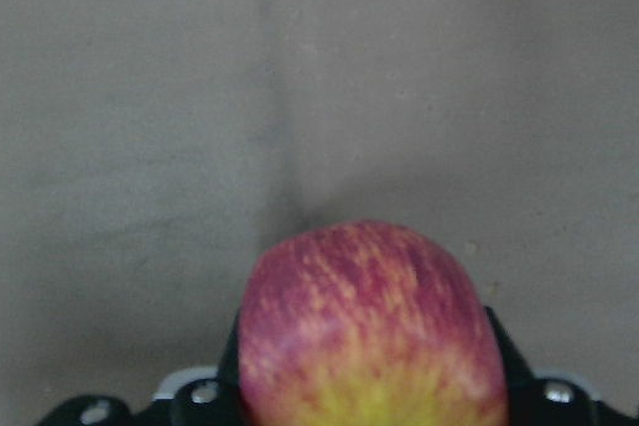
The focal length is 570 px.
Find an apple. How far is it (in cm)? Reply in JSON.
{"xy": [369, 351], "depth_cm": 10.8}
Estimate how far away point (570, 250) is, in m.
0.172
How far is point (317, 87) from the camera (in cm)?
17.1
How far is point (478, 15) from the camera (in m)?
0.170
